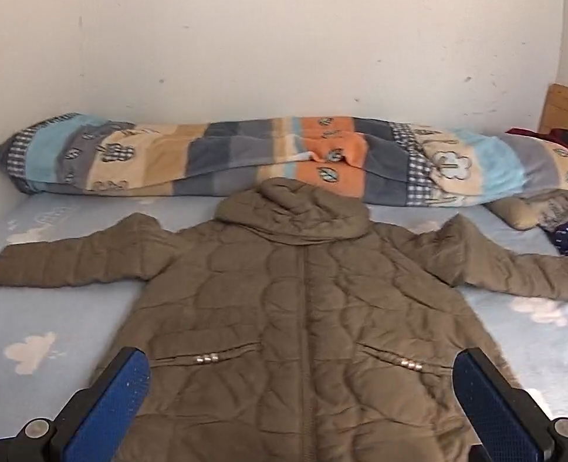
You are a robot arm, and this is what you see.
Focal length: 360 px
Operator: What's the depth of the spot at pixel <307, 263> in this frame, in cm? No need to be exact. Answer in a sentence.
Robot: The range from the camera to the spot at pixel <307, 263> is 62cm.
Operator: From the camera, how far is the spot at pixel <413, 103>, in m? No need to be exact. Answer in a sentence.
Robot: In this image, the depth of the spot at pixel <413, 103> is roughly 1.23m.
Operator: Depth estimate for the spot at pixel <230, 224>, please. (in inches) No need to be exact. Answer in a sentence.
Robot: The z-distance from the camera to the spot at pixel <230, 224> is 29in.
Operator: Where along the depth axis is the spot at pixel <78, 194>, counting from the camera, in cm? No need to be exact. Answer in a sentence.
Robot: The spot at pixel <78, 194> appears at a camera distance of 93cm.
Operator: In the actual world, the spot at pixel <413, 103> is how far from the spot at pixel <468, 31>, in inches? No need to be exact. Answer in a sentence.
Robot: The 3D distance between the spot at pixel <413, 103> and the spot at pixel <468, 31> comes to 15in.
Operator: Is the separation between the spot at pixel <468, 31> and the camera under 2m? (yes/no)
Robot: yes
